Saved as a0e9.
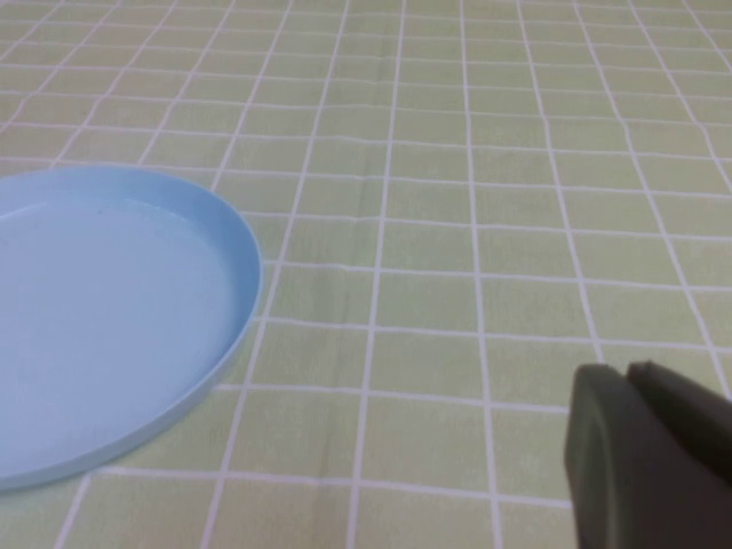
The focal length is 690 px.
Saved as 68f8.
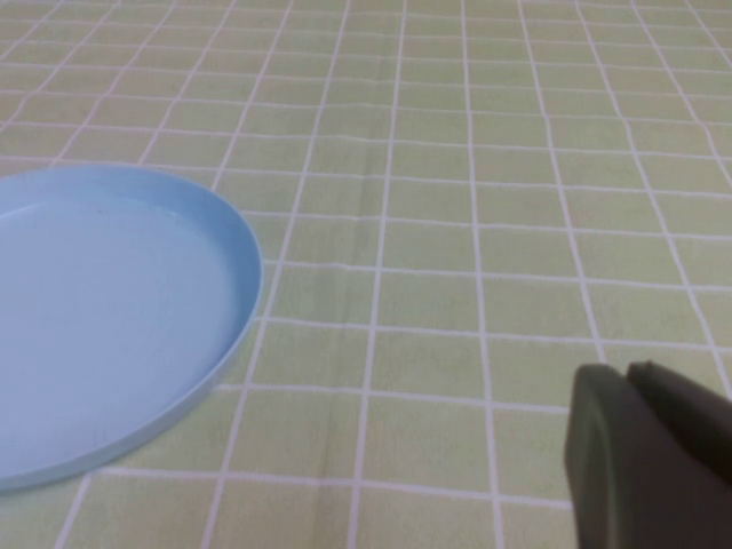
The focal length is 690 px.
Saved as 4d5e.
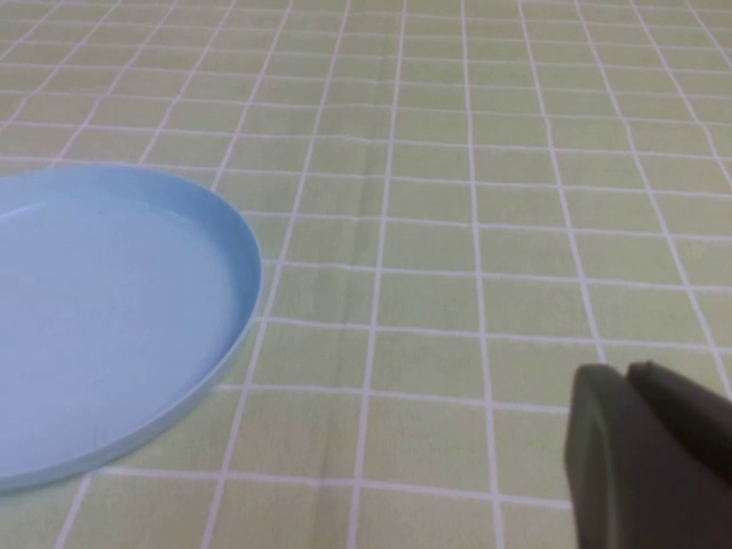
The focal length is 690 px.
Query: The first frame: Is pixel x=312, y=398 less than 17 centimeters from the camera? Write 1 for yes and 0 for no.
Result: 0
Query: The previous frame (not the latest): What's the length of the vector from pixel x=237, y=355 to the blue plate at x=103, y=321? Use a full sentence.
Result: Going straight from pixel x=237, y=355 to the blue plate at x=103, y=321 covers 6.6 centimeters.
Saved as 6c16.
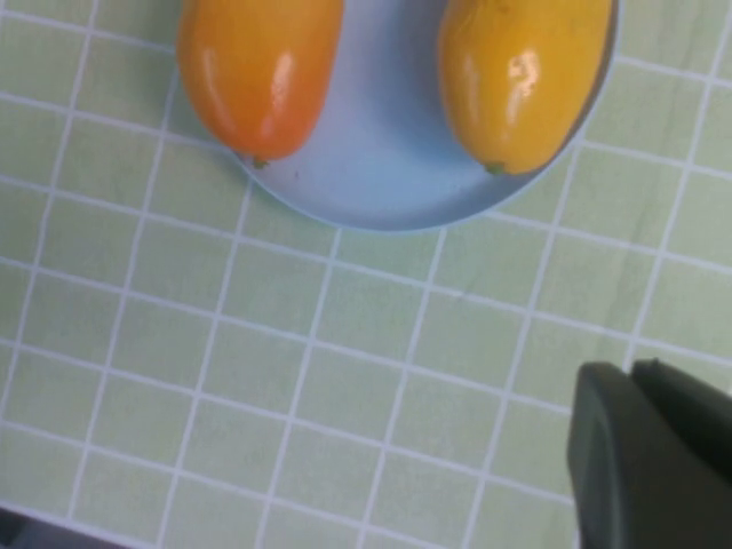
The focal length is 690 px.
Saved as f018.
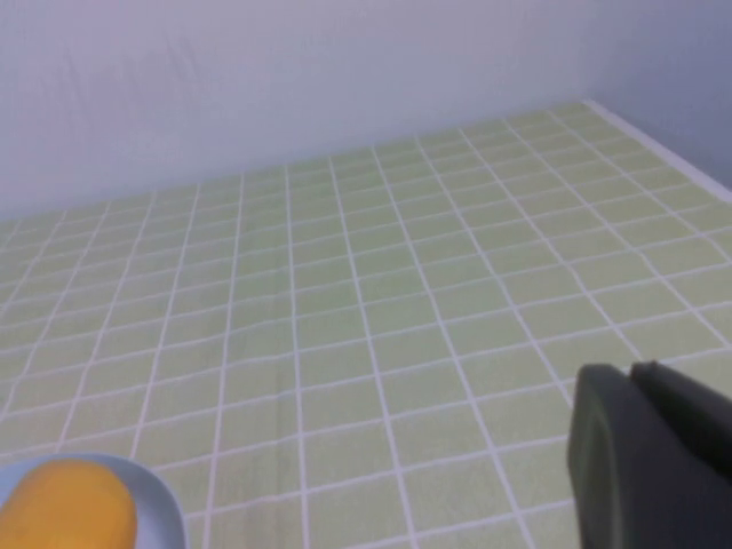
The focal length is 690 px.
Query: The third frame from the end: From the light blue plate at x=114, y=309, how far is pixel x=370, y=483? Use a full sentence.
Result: The real-world distance between the light blue plate at x=114, y=309 and pixel x=370, y=483 is approximately 14.8 centimeters.
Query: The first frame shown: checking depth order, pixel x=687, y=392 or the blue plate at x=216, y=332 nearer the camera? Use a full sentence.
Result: Between pixel x=687, y=392 and the blue plate at x=216, y=332, the lens is nearest to pixel x=687, y=392.
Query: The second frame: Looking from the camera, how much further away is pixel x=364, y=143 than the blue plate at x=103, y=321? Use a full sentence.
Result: The depth of pixel x=364, y=143 exceeds that of the blue plate at x=103, y=321 by 12.1 centimeters.
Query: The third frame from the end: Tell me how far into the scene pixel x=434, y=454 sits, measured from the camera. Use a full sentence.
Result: Pixel x=434, y=454 is at a depth of 26.9 centimeters.
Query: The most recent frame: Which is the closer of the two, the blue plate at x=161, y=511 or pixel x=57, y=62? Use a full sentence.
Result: Of the blue plate at x=161, y=511 and pixel x=57, y=62, the one in front from the camera's view is the blue plate at x=161, y=511.
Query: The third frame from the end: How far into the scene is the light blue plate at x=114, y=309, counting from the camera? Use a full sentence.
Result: The light blue plate at x=114, y=309 lies at roughly 32.3 centimeters from the camera.
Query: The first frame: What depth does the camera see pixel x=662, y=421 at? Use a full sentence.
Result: Pixel x=662, y=421 sits 9.4 centimeters from the camera.
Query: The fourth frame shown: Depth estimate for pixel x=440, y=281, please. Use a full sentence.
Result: The camera is separated from pixel x=440, y=281 by 33.8 centimeters.
